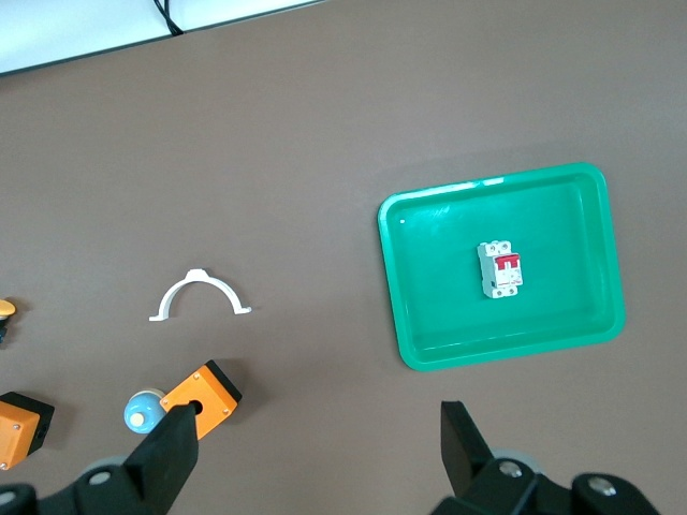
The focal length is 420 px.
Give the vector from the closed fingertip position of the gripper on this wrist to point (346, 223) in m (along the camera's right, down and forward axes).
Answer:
(0.011, -0.113, 0.462)

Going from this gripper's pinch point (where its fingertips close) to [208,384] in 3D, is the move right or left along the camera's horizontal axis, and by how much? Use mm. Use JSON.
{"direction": "left", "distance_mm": 180}

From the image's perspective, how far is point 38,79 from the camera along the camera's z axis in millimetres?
625

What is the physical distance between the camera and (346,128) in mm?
619

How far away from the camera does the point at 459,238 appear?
0.625m

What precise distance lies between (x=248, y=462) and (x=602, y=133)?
736 mm

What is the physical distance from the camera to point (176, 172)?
0.626 metres

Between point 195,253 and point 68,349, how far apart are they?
252mm

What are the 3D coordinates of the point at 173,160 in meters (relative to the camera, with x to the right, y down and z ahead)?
(-0.261, -0.150, 0.626)

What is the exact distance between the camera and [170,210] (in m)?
0.629

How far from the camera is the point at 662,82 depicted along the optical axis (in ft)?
1.995

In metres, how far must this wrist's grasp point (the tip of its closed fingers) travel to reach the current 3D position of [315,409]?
0.506

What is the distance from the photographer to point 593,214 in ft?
1.983

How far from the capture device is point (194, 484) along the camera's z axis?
64.7cm

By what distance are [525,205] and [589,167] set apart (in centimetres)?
9.9

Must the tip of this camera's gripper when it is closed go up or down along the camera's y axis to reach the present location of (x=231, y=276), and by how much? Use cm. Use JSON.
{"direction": "up", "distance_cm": 3.4}

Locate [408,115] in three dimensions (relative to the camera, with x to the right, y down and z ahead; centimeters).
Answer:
(9.3, -21.4, 61.7)

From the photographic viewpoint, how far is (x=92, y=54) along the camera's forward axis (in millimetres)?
622

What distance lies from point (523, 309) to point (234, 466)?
1.663ft

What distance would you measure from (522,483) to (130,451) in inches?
27.98

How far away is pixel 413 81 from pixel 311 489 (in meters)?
0.645

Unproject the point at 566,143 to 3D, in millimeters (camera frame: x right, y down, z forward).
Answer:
(328, -173, 615)
